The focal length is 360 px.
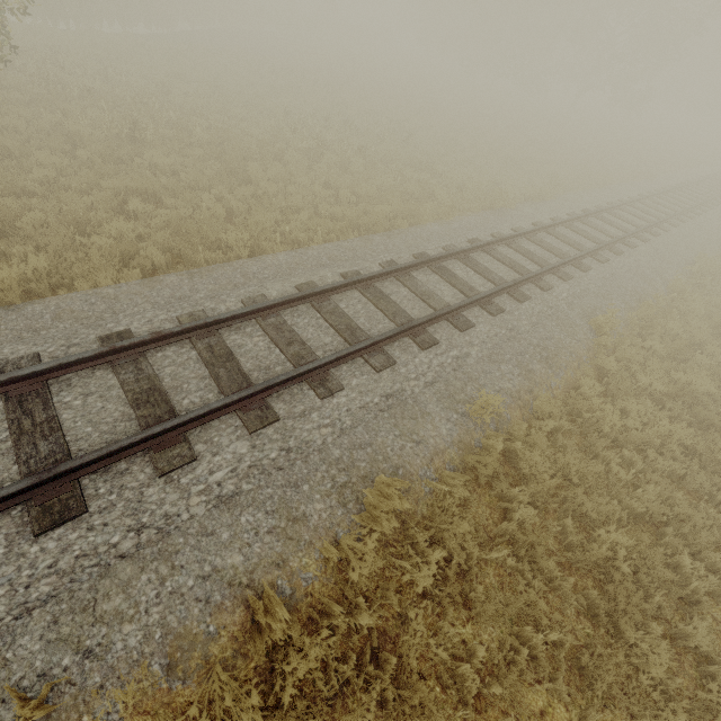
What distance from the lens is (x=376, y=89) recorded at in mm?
24281

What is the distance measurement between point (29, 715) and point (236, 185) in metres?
10.8

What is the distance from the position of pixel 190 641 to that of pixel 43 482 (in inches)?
84.3

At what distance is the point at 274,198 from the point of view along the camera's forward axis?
9945 millimetres

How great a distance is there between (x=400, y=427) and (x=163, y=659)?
139 inches

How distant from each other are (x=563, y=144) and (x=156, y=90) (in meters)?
23.6

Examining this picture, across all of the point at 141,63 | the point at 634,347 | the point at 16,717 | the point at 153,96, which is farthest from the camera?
the point at 141,63

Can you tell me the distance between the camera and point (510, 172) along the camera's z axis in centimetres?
1659

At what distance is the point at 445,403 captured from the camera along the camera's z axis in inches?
227

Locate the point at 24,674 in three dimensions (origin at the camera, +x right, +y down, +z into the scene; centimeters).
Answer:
(-270, 252, 289)

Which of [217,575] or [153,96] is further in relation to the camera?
[153,96]

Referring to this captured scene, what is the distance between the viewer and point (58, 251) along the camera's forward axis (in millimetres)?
6703

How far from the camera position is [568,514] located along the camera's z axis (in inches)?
210

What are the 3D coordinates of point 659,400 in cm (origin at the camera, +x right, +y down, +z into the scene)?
(617, 83, 744)

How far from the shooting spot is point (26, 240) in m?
6.93

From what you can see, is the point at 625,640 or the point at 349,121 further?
the point at 349,121

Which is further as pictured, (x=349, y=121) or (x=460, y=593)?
(x=349, y=121)

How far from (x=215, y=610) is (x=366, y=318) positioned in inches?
187

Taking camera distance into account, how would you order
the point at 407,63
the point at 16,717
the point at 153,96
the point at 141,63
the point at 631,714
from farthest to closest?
1. the point at 407,63
2. the point at 141,63
3. the point at 153,96
4. the point at 631,714
5. the point at 16,717

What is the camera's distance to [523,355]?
7027 millimetres

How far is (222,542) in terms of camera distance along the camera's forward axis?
12.5 ft

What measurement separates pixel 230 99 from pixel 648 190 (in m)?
20.1

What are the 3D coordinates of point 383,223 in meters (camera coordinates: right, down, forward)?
(0.68, -4.02, 10.59)
